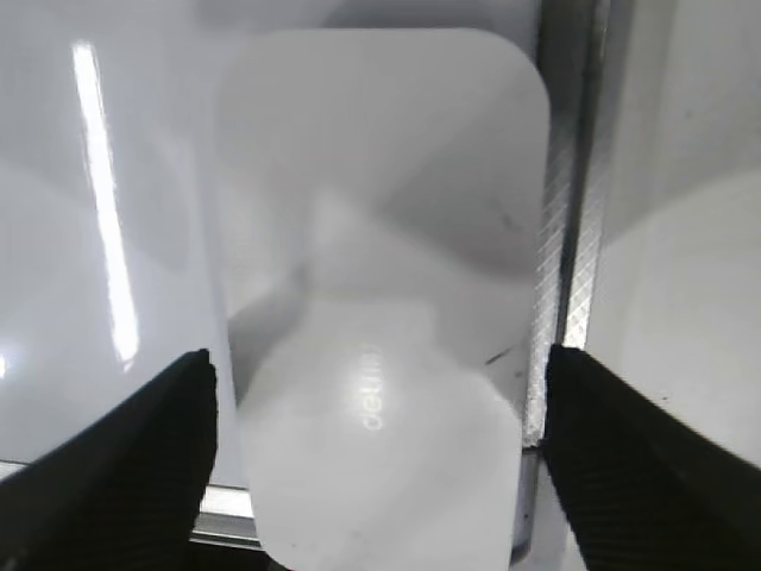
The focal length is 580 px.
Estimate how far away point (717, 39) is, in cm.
12.5
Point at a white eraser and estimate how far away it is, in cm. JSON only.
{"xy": [381, 299], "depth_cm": 11.0}
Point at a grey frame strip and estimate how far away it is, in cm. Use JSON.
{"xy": [554, 250], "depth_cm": 13.5}
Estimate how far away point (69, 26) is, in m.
0.13
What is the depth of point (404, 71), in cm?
10.0
